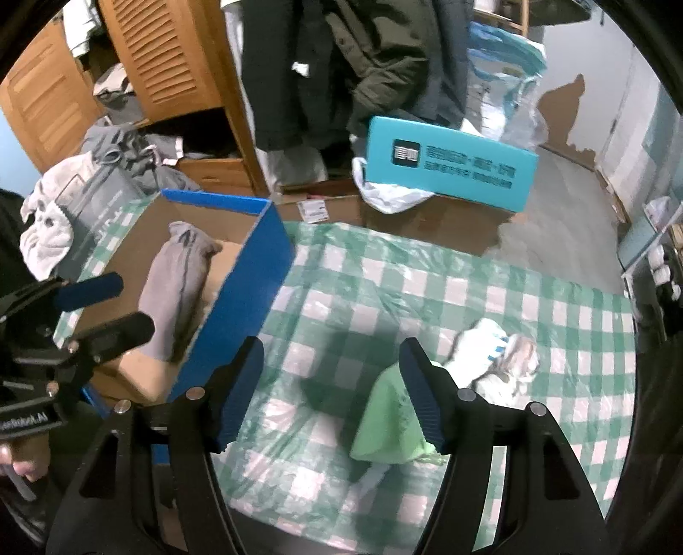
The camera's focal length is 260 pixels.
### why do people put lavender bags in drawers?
To scent clothes and deter moths

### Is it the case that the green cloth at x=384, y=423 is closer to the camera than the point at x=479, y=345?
yep

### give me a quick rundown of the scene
A table with a green and white checked cover has a few bunched-up fabric items on it and a blue-edged box holding a grey cloth. Behind it are hanging jackets, a teal box and wooden louvred doors, with more clothes piled on the left. Black gripper fingers show along the bottom and left edges.

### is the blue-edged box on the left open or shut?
It's open at the top.

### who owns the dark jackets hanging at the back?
I can't tell who owns them from the photo.

